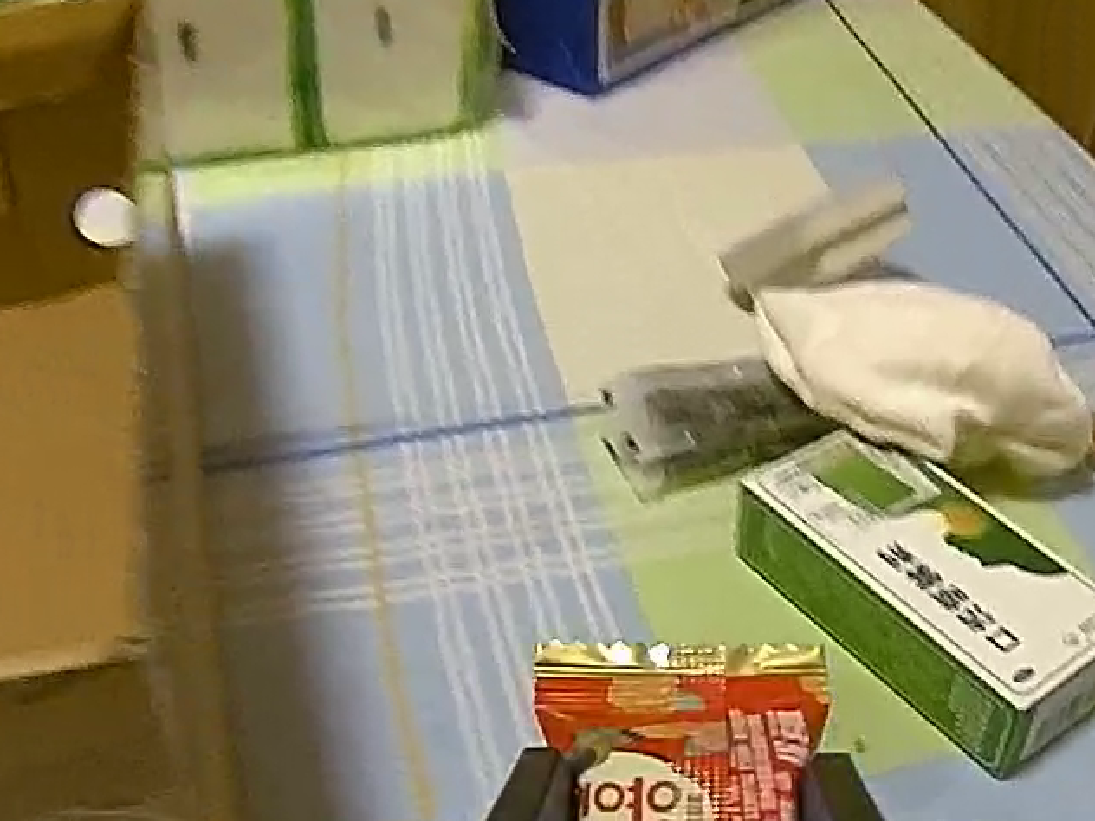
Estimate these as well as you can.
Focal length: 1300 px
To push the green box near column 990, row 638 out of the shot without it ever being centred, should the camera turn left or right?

left

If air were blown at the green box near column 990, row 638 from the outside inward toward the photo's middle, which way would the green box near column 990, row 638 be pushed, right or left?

left

